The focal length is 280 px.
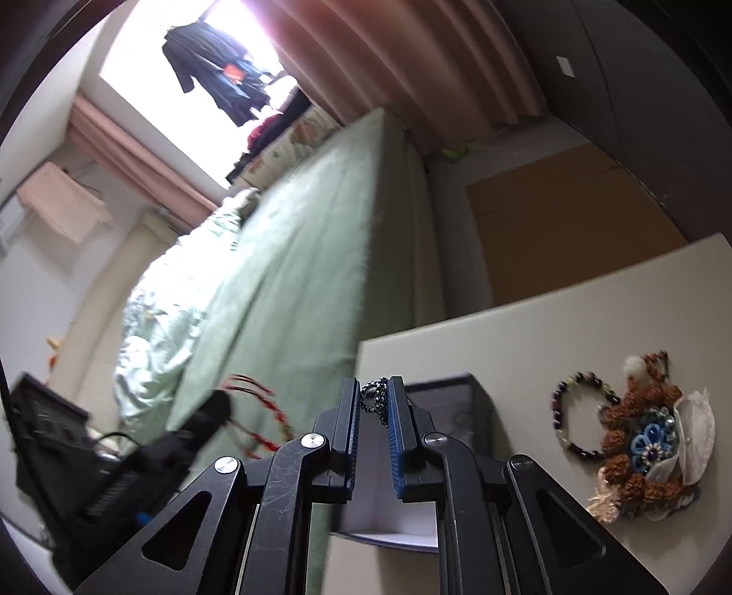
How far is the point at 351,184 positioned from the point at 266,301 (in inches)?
14.26

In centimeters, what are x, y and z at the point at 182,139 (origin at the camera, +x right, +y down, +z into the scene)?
(-132.0, -123.7, 137.2)

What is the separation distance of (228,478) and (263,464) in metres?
0.01

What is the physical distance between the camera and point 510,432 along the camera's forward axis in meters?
0.18

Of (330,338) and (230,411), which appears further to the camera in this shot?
(330,338)

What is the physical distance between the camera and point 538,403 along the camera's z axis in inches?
6.88

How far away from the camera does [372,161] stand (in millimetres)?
690

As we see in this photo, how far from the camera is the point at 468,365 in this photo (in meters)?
0.23

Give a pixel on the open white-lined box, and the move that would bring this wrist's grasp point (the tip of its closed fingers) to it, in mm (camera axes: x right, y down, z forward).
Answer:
[439,403], offset (46, 23, 51)

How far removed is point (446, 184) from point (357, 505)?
133.2 cm

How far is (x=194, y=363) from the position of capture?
0.72m

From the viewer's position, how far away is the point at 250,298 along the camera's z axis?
25.71 inches

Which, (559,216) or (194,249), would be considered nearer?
(559,216)

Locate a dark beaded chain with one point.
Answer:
(376, 397)

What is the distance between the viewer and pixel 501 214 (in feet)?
2.93

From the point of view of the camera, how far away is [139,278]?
1.62m

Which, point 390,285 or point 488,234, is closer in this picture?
point 390,285

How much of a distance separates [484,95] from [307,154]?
1.01 m

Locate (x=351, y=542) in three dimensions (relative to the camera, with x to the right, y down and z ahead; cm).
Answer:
(-1.6, 20.1, 19.0)
